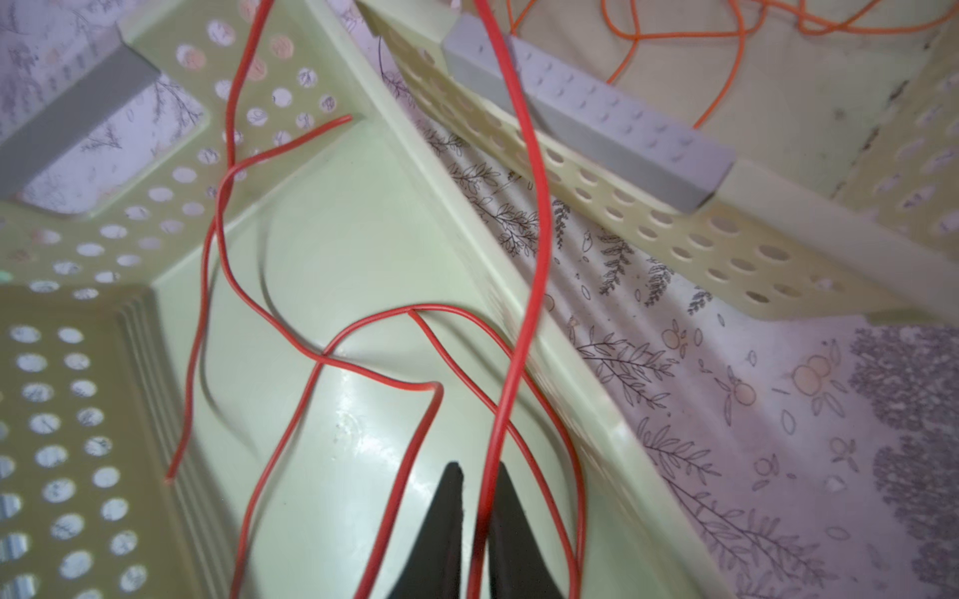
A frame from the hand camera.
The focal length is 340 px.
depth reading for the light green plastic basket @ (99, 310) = 18 cm
